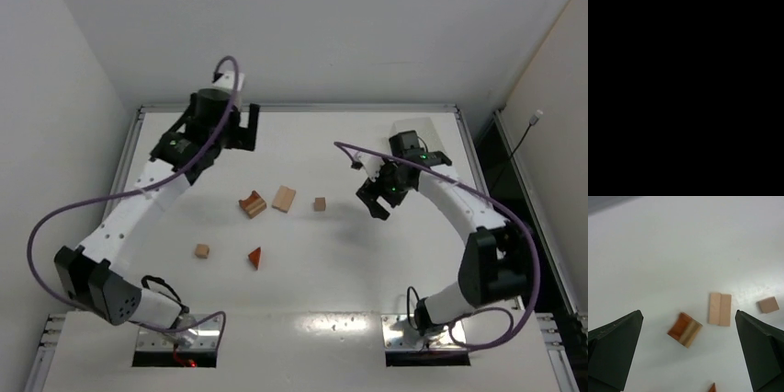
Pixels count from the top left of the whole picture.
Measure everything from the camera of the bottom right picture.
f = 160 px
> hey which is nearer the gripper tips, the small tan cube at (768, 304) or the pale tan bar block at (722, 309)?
the pale tan bar block
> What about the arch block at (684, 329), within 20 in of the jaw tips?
yes
